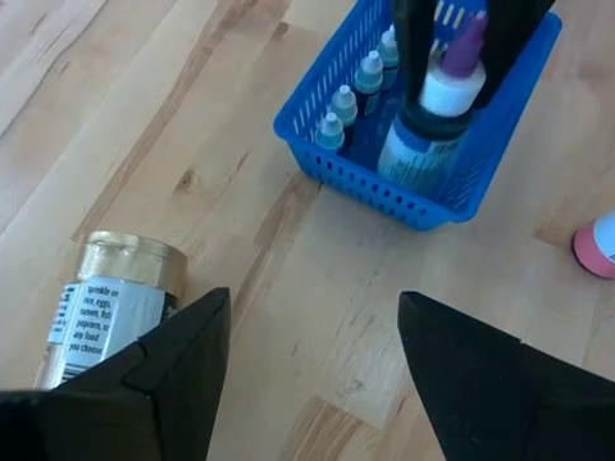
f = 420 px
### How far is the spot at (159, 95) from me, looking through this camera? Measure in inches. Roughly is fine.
It's about 12 in away.

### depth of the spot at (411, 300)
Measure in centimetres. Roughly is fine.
10 cm, roughly.

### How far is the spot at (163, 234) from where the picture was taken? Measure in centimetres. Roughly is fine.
Roughly 26 cm.

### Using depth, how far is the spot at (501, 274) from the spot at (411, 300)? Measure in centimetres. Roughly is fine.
Somewhere around 18 cm.

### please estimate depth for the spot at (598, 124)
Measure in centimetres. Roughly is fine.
Looks like 30 cm.

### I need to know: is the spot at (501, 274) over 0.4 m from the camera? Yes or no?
no

